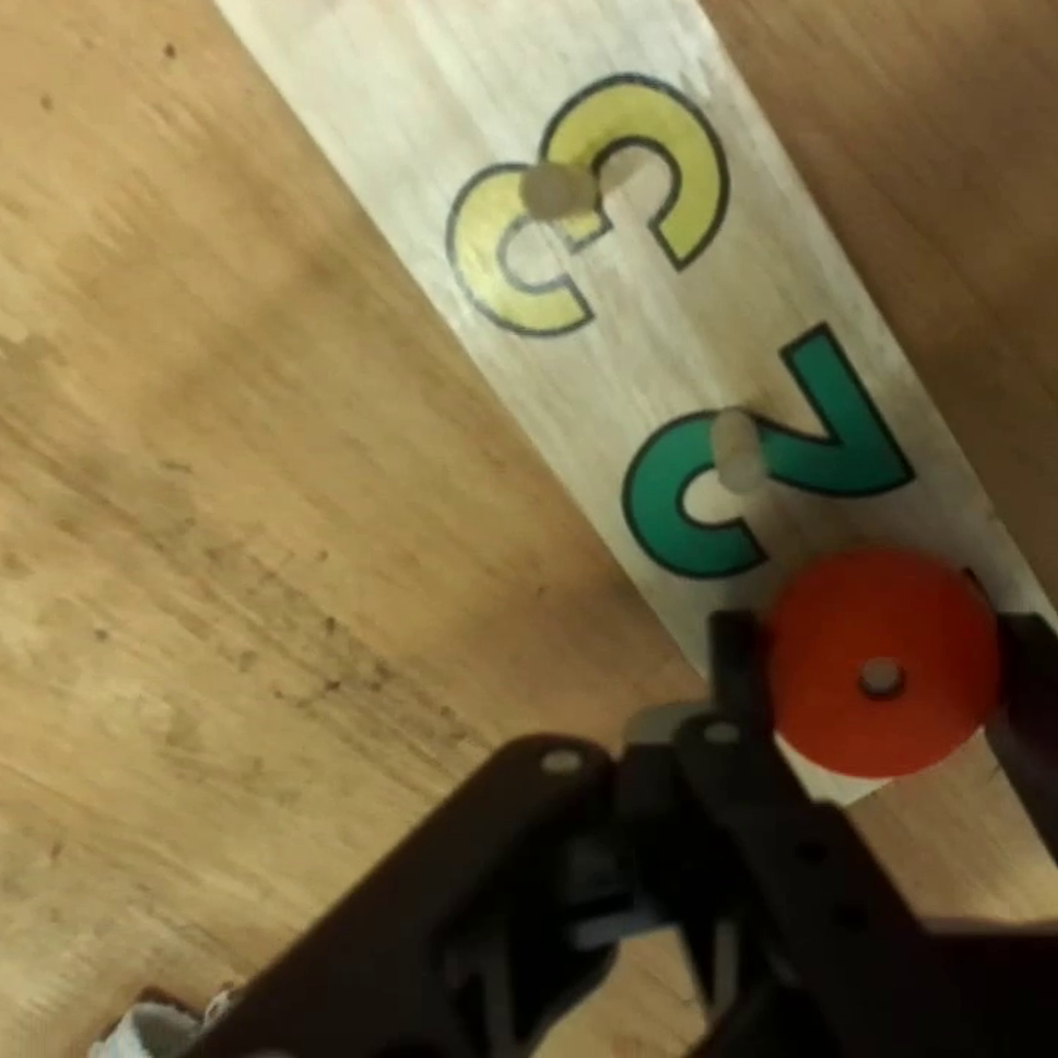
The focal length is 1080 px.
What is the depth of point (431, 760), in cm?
19.4
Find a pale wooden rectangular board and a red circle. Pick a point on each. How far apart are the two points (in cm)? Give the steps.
Pale wooden rectangular board: at (428, 85), depth ≈ 15.3 cm
Red circle: at (873, 604), depth ≈ 15.8 cm
Offset in the image plane ≈ 9.8 cm
Depth offset = 15.8 - 15.3 = 0.5 cm
Total distance = √(offset in the image plane² + depth offset²) = √(9.8² + 0.5²) = 9.8 cm
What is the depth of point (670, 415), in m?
0.170
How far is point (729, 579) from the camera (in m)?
0.179
